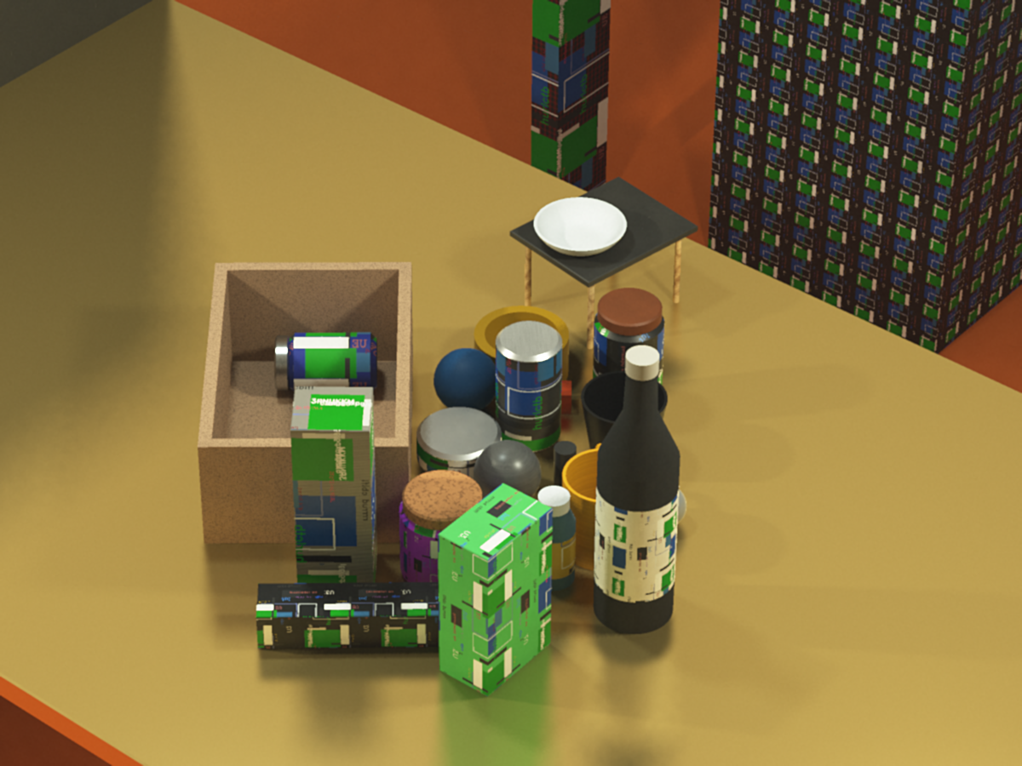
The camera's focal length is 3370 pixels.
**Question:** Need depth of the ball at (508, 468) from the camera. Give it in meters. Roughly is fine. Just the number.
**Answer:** 3.3

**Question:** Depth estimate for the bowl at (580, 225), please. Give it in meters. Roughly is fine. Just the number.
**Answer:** 3.5

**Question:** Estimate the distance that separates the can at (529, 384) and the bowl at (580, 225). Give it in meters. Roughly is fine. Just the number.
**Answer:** 0.3

